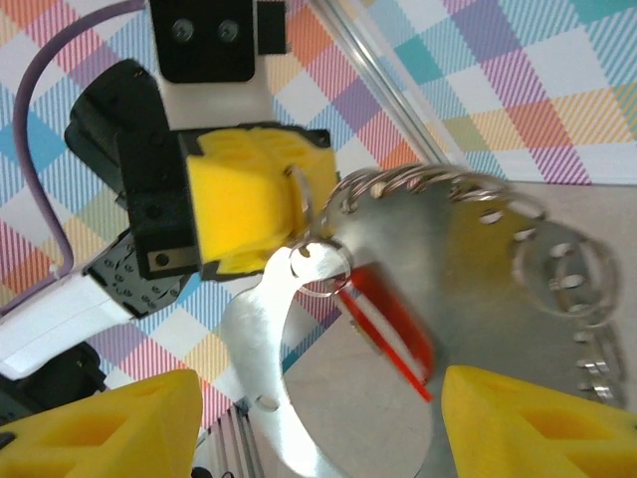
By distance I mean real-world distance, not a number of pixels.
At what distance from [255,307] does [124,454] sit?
5.6 centimetres

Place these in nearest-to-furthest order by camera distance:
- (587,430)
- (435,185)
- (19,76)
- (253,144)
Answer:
(587,430), (435,185), (253,144), (19,76)

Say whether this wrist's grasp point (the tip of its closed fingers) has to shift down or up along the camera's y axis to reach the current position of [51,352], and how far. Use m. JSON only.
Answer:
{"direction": "down", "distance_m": 0.065}

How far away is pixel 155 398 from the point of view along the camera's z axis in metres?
0.075

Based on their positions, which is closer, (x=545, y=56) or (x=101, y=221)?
(x=545, y=56)

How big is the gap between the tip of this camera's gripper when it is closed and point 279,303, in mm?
28

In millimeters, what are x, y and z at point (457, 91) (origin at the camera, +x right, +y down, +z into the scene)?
(263, -273, 712)

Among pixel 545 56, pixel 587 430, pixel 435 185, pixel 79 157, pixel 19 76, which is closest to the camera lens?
pixel 587 430

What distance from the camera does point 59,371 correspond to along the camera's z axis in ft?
1.341

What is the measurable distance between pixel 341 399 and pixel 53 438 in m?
0.638

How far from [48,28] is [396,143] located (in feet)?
2.298

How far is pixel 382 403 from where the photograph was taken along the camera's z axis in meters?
0.587

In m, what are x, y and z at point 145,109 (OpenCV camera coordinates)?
(-0.099, -0.077, 0.229)

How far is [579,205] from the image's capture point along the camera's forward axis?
612 mm

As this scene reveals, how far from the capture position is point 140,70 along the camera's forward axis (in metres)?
0.235

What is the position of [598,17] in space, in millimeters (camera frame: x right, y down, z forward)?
(325, -254, 443)

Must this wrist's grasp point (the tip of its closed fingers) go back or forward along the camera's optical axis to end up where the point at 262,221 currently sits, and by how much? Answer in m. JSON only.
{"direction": "forward", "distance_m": 0.020}

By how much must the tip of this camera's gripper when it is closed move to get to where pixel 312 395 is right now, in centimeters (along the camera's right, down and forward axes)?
(-0.5, 24.9, 62.1)

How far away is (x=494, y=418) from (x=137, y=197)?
0.504 ft

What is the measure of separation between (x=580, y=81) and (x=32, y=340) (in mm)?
693

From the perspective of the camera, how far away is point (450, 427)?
89mm

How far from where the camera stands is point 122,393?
7.8cm

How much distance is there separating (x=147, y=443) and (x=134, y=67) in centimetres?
22.9

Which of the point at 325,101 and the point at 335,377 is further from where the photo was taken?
the point at 325,101

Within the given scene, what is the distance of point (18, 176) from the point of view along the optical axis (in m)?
0.682

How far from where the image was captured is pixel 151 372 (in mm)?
806

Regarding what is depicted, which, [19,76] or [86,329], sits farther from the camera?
[19,76]
